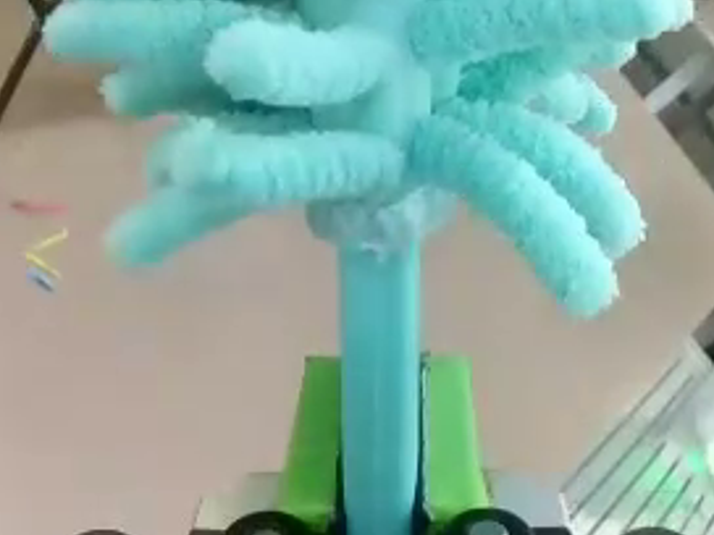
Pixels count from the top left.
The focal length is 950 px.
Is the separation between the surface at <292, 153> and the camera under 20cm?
Yes.
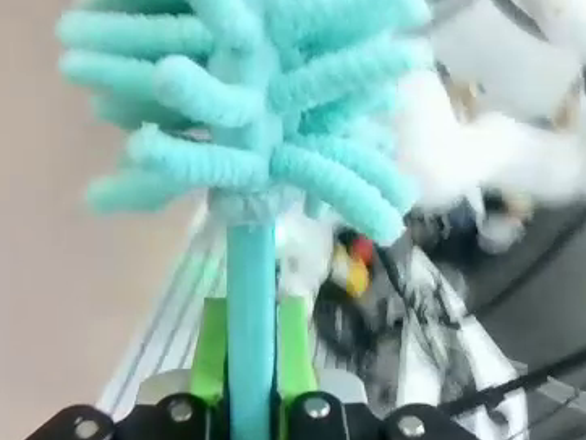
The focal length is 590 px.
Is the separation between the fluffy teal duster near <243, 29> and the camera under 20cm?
Yes.
